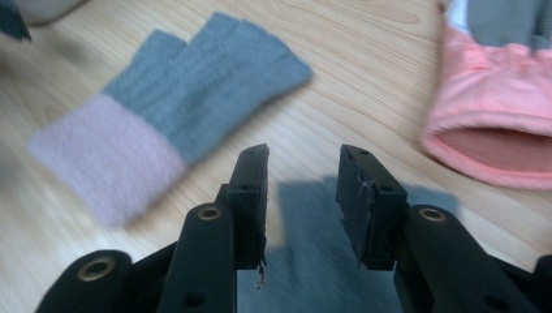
[request] Work out which of pixel (284, 93) and pixel (110, 232) is closer to the camera.
[reply] pixel (110, 232)
[request] What's the depth of pixel (120, 142) in this frame?
[reply] 6.2 inches
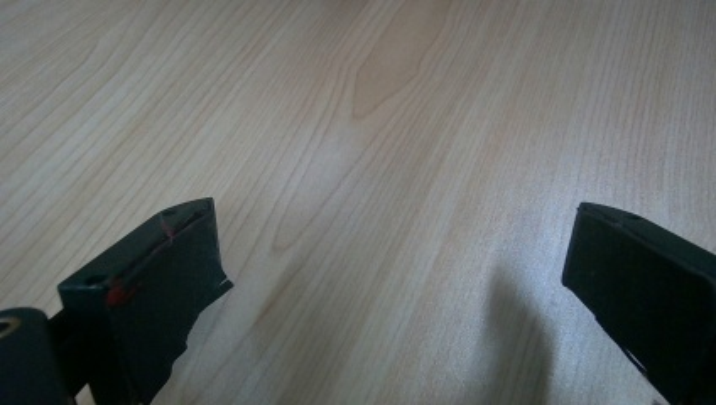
[request] Work out which of pixel (627, 235) and pixel (46, 203) is closer to the camera.
[reply] pixel (627, 235)
[request] What's the depth of pixel (316, 307) in this frame?
[reply] 4.4 inches
